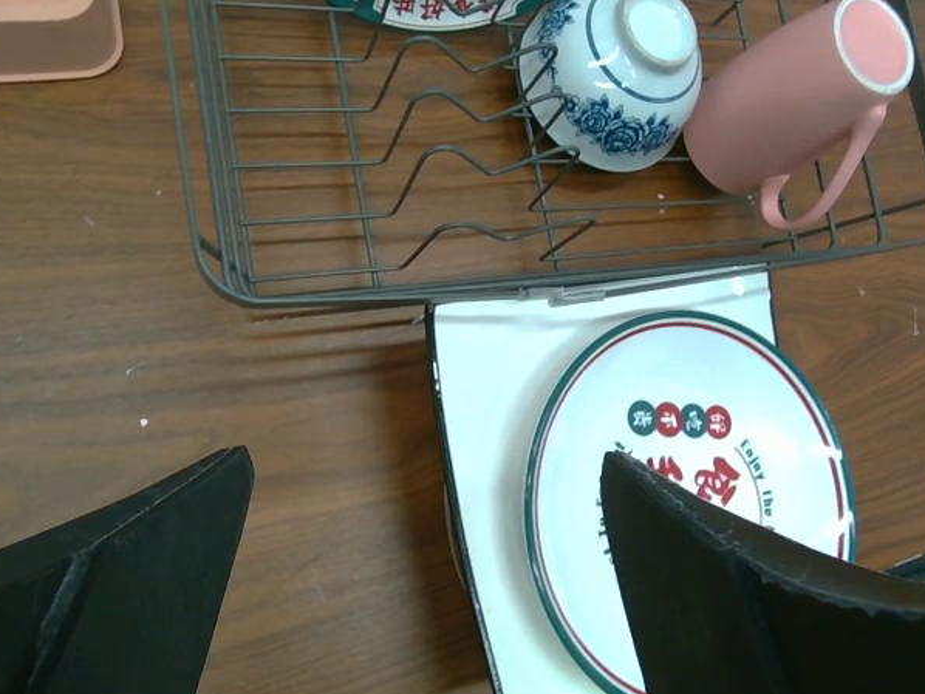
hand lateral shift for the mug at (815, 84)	right: 20.1 cm
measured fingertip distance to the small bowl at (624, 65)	28.1 cm
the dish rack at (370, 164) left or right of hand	left
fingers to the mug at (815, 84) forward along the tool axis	24.1 cm
